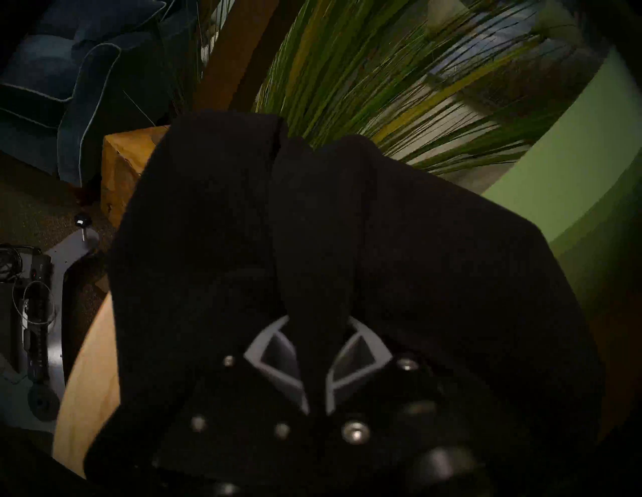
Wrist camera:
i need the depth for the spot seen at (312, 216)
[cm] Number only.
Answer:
10.8
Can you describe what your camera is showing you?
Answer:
My gripper is in front of a large piece of black fabric, with a grassy green plant, a blue upholstered seat and some metal equipment in the dim room behind it.
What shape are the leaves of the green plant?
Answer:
Long, thin and grass-like
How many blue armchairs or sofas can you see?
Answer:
I can see one blue upholstered seat, partly in view at the top left.
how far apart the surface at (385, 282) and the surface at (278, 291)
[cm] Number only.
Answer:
4.7
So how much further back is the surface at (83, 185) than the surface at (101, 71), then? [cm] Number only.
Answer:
17.9
